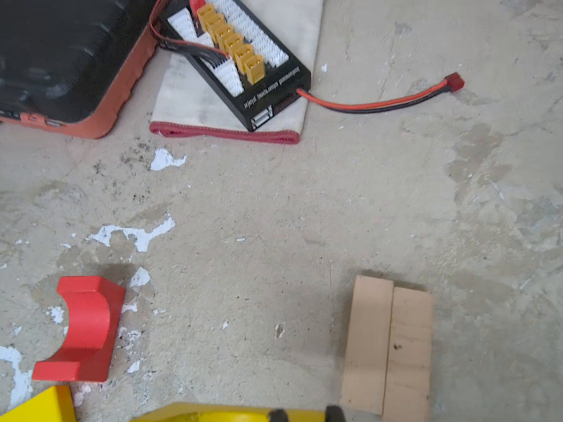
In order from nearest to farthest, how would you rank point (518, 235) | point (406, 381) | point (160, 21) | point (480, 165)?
point (406, 381) → point (518, 235) → point (480, 165) → point (160, 21)

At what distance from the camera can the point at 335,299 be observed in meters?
0.228

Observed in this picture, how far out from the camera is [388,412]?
18.1cm

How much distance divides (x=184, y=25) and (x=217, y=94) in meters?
0.067

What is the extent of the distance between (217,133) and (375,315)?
0.622ft

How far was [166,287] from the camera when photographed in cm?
25.0

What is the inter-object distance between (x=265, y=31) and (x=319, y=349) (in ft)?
0.825

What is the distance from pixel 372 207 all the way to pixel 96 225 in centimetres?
21.9

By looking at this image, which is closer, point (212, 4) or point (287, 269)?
point (287, 269)

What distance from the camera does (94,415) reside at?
21.9 cm

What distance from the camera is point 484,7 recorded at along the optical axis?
0.332 meters

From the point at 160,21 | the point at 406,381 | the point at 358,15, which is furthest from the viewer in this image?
the point at 358,15

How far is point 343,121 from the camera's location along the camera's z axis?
0.962 feet

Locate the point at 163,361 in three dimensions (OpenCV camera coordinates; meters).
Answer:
(-0.080, 0.096, 0.227)

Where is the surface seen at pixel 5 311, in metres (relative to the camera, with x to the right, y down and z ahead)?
(-0.205, 0.071, 0.259)

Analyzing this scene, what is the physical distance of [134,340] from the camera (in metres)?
0.236

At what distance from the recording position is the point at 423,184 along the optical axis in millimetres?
257

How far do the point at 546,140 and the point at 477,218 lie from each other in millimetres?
89

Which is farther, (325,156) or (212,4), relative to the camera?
(212,4)

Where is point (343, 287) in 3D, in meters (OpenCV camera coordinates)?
(0.044, 0.050, 0.231)

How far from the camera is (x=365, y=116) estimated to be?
29.2cm

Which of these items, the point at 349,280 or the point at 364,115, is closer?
the point at 349,280

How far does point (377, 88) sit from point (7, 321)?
34.1cm
